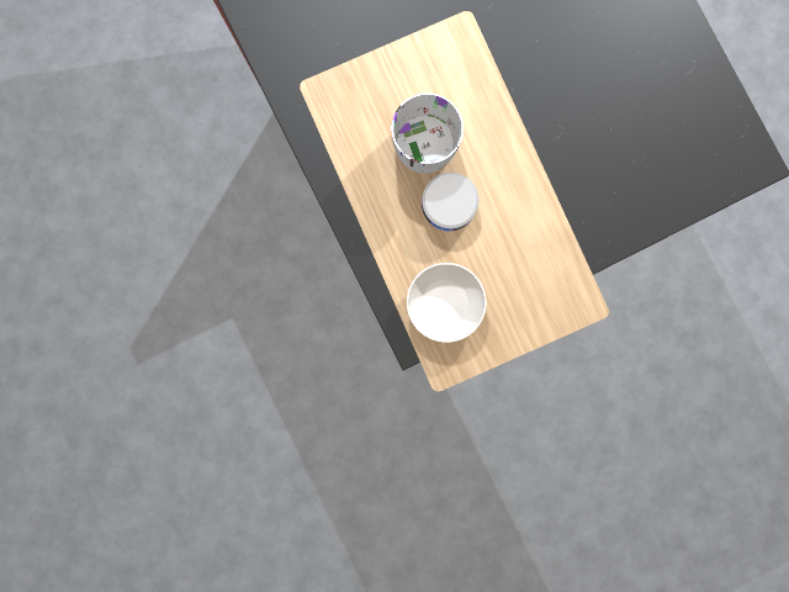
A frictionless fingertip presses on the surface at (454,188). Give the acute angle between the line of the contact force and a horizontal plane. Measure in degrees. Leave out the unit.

90

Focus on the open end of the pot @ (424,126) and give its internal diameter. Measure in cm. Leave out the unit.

9.8

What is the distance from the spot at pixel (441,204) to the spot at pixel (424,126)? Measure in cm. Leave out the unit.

13.4

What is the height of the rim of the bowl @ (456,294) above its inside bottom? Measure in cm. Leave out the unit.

2.8

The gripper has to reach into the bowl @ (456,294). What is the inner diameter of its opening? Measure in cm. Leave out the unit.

11.4

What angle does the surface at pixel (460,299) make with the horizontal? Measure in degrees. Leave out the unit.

1

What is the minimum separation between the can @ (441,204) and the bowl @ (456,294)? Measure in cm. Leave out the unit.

5.1

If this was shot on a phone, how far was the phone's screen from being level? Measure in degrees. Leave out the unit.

3

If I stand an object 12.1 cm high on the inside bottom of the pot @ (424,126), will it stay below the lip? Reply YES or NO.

NO

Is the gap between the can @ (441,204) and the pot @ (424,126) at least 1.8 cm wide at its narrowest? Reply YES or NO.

NO

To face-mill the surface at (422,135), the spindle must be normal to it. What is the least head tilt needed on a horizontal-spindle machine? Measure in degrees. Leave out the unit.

90

